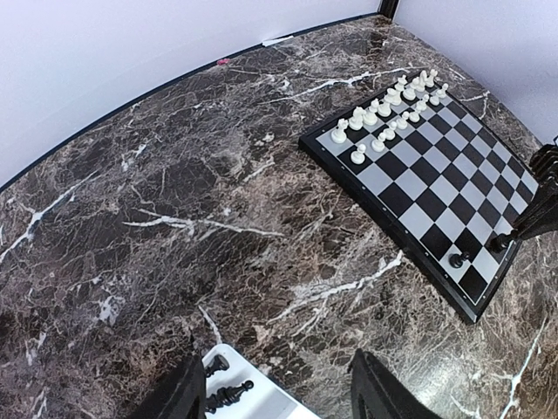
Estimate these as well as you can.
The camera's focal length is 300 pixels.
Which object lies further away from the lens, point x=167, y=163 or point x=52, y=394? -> point x=167, y=163
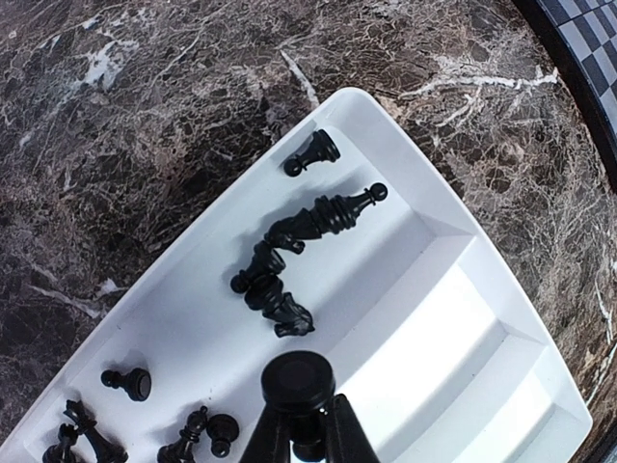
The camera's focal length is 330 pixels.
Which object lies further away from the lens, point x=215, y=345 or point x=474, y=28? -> point x=474, y=28
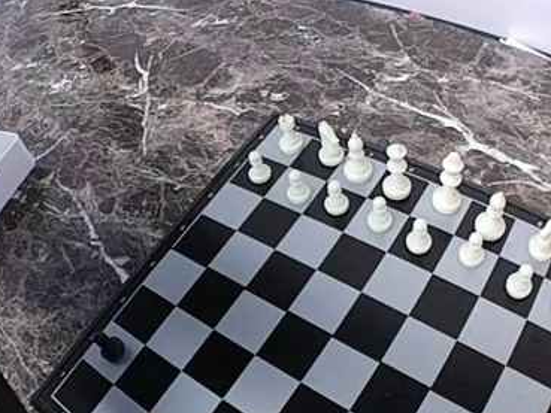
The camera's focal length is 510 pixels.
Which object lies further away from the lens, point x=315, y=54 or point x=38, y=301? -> point x=315, y=54
